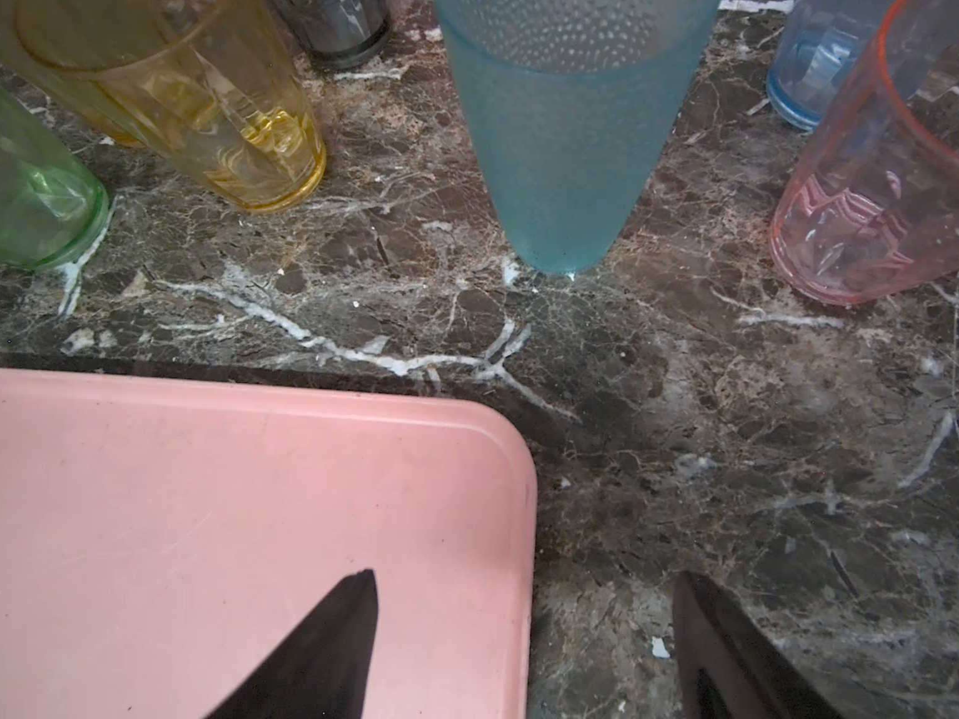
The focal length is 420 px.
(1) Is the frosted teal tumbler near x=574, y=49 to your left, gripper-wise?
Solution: No
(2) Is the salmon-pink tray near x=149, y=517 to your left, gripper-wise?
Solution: Yes
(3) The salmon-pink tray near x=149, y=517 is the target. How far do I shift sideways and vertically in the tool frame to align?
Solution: 16.4 centimeters to the left / 5.7 centimeters down
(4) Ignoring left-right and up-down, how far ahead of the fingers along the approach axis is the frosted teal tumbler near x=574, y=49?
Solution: 6.3 centimeters
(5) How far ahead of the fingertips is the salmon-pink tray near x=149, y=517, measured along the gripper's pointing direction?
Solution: 7.8 centimeters
